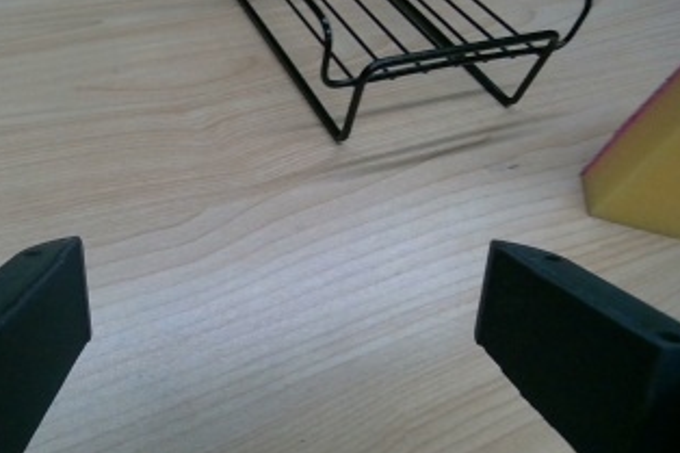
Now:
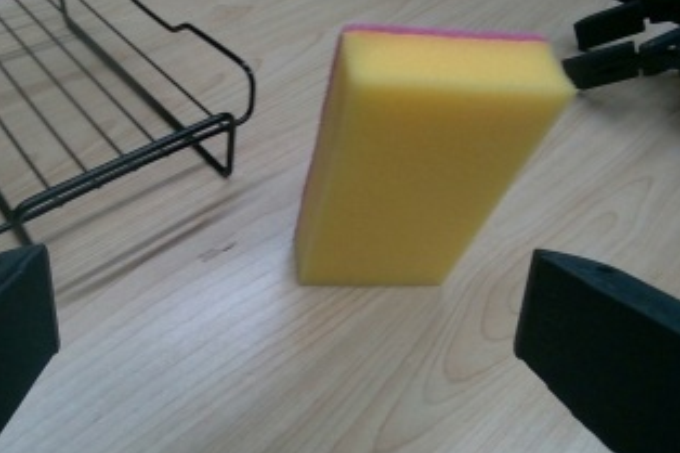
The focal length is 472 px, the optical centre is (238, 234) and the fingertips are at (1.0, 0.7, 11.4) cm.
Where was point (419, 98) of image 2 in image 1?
out of view
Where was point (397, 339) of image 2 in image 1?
out of view
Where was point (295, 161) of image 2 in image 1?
[578, 108]
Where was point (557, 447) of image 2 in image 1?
out of view
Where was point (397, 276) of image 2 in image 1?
out of view
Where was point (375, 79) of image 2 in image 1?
out of view
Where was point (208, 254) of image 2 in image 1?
[494, 167]
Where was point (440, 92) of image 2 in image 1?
out of view
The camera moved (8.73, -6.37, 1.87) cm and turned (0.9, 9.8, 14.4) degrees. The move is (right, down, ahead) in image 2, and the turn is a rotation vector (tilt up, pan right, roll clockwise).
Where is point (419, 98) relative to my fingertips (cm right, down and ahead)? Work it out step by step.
In image 1: out of view, so can't triangulate
Depth by eye ≈ 14.0 cm
Right of the camera = (x − centre x) × depth ÷ focal length = (419 − 238) × 14.0 ÷ 472 = 5.4 cm
Down from the camera = (y − centre y) × depth ÷ focal length = (98 − 234) × 14.0 ÷ 472 = -4.0 cm
From the fingertips = (right, down, depth) − fingertips = (5.4, -4.0, 14.0) − (1.0, 0.7, 11.4) = (4.4, -4.7, 2.6) cm
Would closing now pinch that exact spot? no
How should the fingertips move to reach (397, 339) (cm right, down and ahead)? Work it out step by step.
In image 1: out of view, so can't triangulate
Depth by eye ≈ 20.5 cm
Right of the camera = (x − centre x) × depth ÷ focal length = (397 − 238) × 20.5 ÷ 472 = 6.9 cm
Down from the camera = (y − centre y) × depth ÷ focal length = (339 − 234) × 20.5 ÷ 472 = 4.6 cm
From the fingertips = (right, down, depth) − fingertips = (6.9, 4.6, 20.5) − (1.0, 0.7, 11.4) = (5.9, 3.9, 9.1) cm
Would closing now pinch that exact spot? no
